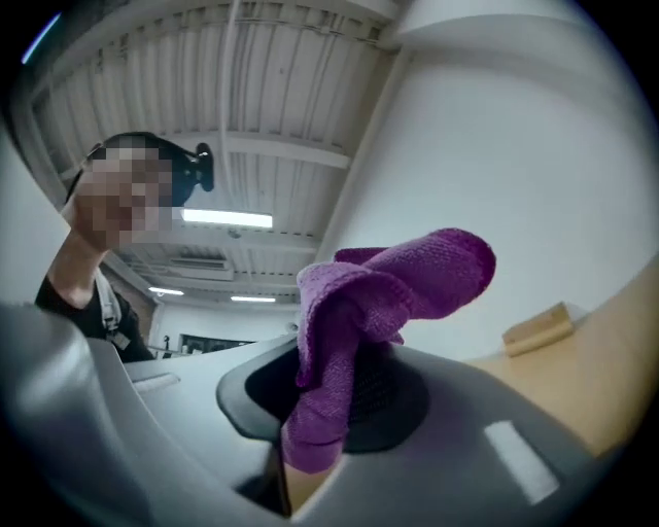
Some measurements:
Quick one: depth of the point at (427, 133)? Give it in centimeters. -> About 74.8 centimeters
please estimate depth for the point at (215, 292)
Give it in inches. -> About 163.4 inches
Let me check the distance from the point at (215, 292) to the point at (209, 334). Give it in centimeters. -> About 126.5 centimeters
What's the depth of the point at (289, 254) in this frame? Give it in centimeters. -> About 337.5 centimeters
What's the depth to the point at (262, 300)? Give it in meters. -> About 4.451 meters
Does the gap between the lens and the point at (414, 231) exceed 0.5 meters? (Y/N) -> Y
